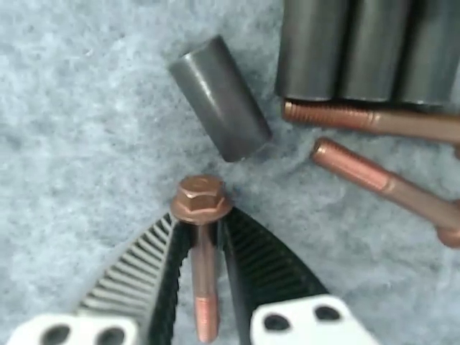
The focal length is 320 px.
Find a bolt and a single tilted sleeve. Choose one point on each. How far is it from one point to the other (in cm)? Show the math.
Bolt: pixel (204, 279), depth ≈ 12.2 cm
Single tilted sleeve: pixel (219, 98), depth ≈ 9.3 cm
Gap across the image ≈ 6.2 cm
Depth gap = 12.2 - 9.3 = 2.9 cm
Straight-line distance = sqrt(gap across the image^2 + depth gap^2) = sqrt(6.2^2 + 2.9^2) = 6.8 cm
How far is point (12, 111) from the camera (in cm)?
11.0
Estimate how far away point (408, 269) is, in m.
0.14
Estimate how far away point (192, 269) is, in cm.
12.3
